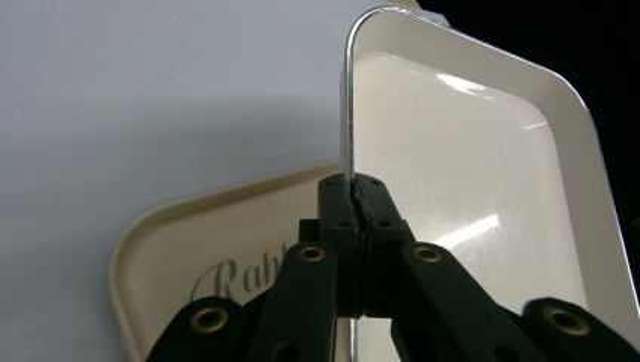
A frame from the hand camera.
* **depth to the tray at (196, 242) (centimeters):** 18.1
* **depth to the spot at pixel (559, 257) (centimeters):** 18.8
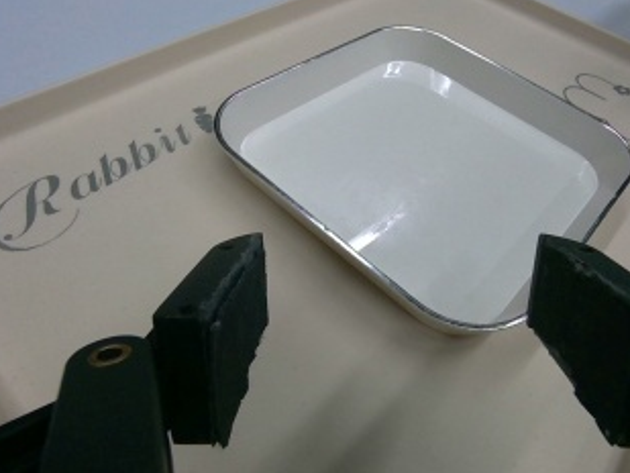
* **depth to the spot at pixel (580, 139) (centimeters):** 22.5
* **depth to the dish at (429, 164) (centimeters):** 21.3
